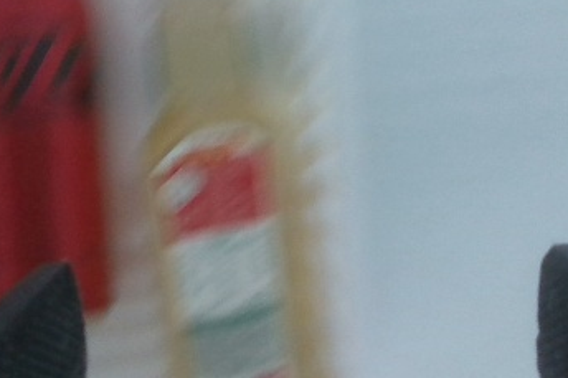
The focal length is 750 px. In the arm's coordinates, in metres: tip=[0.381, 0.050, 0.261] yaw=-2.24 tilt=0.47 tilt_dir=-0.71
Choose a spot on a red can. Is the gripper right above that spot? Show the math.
Red can: pixel (32, 137)
Where the gripper would land: (299, 248)
Gap right in the image ≈ -0.097 m
Gap up in the image ≈ 0.043 m
Image right, in the arm's axes = (cos(yaw), sin(yaw)) = (cos(-2.24), sin(-2.24)) = (-0.620, -0.784)
Image up, in the arm's axes = (-sin(yaw), cos(yaw)) = (0.784, -0.620)
Move = gap right * image right + gap up * image up = -0.097 * (-0.620, -0.784) + 0.043 * (0.784, -0.620) = (0.094, 0.049) m
New position = tip + move = (0.381, 0.050) + (0.094, 0.049) = (0.475, 0.099) m
Length of the move = sqrt(0.094^2 + 0.049^2) = 0.106 m
Lined up (within 0.02 m)? 0.106 >= 0.02, so no
